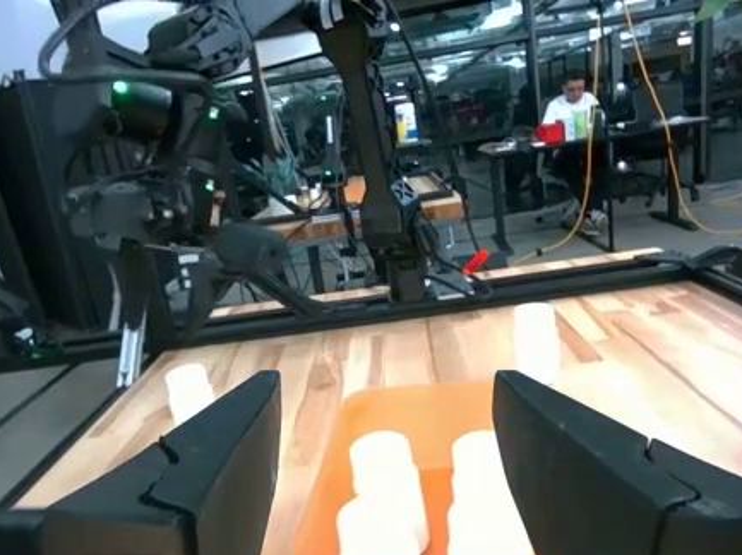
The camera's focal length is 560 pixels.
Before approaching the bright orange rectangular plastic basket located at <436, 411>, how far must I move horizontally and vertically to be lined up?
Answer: 5.5 centimeters right / 16.1 centimeters down
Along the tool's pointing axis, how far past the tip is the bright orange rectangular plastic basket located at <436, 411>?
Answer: 26.4 centimeters
